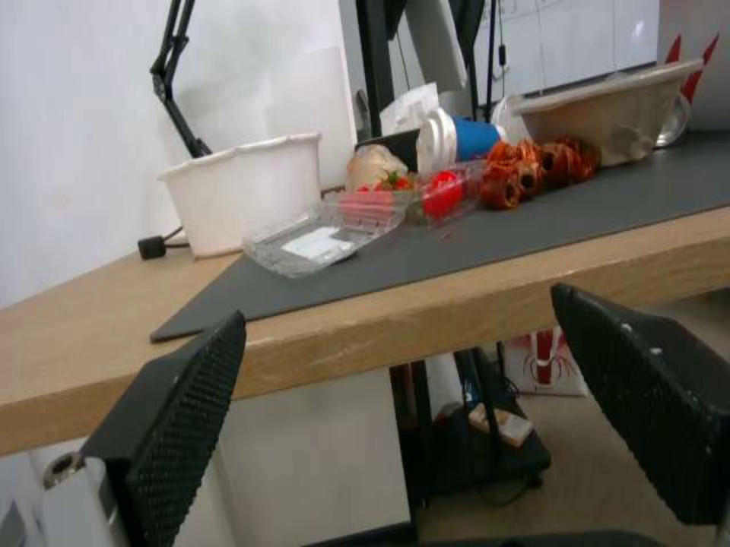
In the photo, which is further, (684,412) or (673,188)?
(673,188)

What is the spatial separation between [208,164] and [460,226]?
0.938ft

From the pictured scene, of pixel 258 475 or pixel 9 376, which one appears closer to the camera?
pixel 9 376

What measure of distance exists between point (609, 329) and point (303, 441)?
92.0 cm

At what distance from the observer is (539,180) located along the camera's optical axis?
335 millimetres

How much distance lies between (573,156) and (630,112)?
0.211 ft

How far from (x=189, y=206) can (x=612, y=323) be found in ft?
1.494

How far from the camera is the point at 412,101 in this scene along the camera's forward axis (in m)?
0.732

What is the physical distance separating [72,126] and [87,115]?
0.124ft

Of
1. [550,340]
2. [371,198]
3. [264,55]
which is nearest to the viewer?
[371,198]

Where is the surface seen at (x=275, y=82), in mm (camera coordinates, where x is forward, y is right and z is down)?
(737, -189, -301)

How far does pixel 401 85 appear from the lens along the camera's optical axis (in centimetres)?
249.4

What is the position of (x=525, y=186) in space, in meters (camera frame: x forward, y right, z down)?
(0.338, 0.142, -0.066)

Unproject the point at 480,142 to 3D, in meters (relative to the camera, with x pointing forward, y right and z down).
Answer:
(0.514, 0.153, -0.145)

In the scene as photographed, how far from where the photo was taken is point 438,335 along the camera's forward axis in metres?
0.188

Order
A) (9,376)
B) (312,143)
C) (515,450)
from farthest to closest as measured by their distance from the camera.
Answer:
(515,450) → (312,143) → (9,376)

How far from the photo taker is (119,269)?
22.61 inches

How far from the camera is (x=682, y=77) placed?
0.331m

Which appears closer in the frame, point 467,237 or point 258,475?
point 467,237

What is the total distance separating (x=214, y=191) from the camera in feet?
1.401

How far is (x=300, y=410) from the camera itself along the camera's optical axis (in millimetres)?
915

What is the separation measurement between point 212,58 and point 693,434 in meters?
0.864

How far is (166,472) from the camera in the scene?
77 mm
